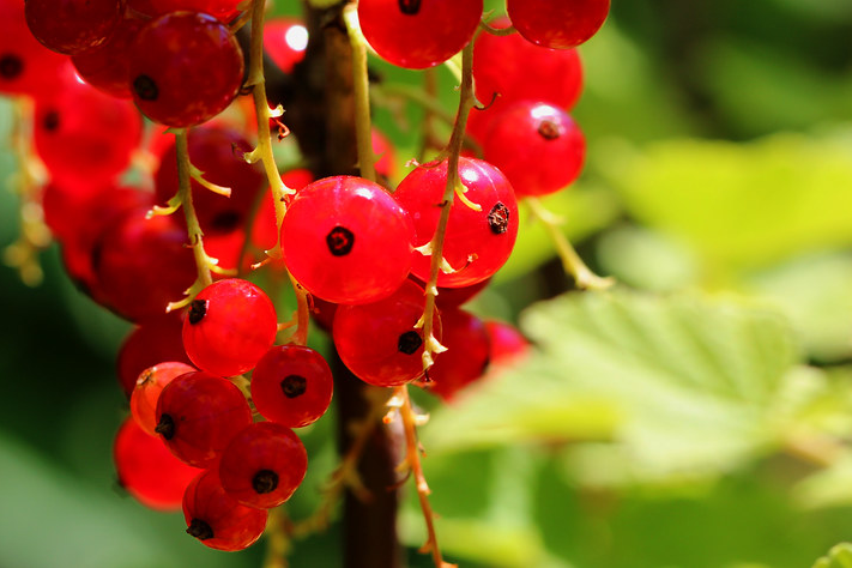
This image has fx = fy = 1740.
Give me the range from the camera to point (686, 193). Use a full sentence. The camera is separated from point (686, 193) by 24.0 cm.
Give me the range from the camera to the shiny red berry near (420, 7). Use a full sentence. The camera is separated from the shiny red berry near (420, 7) by 11.9 cm.
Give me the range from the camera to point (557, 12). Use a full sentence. The camera is separated from point (557, 12) by 12.4 cm.
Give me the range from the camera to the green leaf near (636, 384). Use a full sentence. The camera is separated from the green leaf near (636, 384) by 19.0 cm.
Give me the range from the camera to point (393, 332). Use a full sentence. The camera is separated from point (393, 332) by 12.1 cm.
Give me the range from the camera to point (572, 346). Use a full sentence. The camera is separated from point (572, 346) by 18.9 cm.
